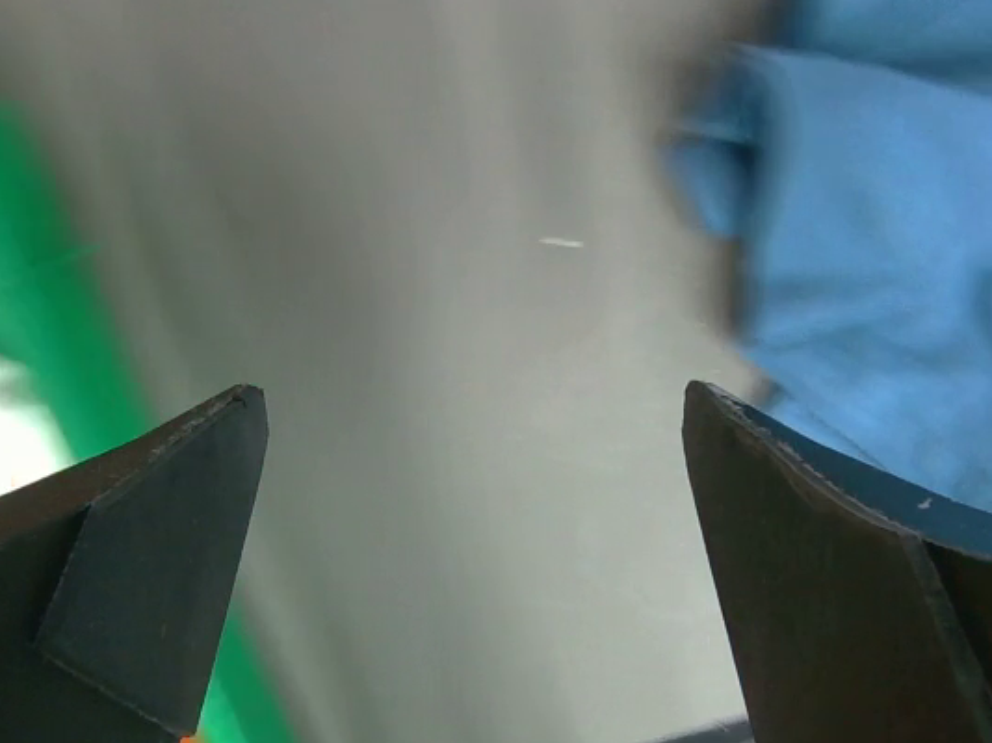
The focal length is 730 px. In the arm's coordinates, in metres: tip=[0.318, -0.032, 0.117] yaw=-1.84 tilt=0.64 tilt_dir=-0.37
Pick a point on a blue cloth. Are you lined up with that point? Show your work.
Blue cloth: pixel (872, 149)
Where the gripper would land, going straight down: (452, 296)
Error right in the picture ≈ 0.142 m
Error up in the picture ≈ 0.048 m
Picture right, in the arm's axes = (cos(yaw), sin(yaw)) = (cos(-1.84), sin(-1.84)) = (-0.266, -0.964)
Picture up, in the arm's axes = (-sin(yaw), cos(yaw)) = (0.964, -0.266)
Move = error right * picture right + error up * picture up = 0.142 * (-0.266, -0.964) + 0.048 * (0.964, -0.266) = (0.009, -0.150) m
Goal = tip + move = (0.318, -0.032) + (0.009, -0.150) = (0.327, -0.182) m
Length of the move = sqrt(0.009^2 + (-0.150)^2) = 0.150 m
Lined up (within 0.02 m)? 0.150 >= 0.02, so no
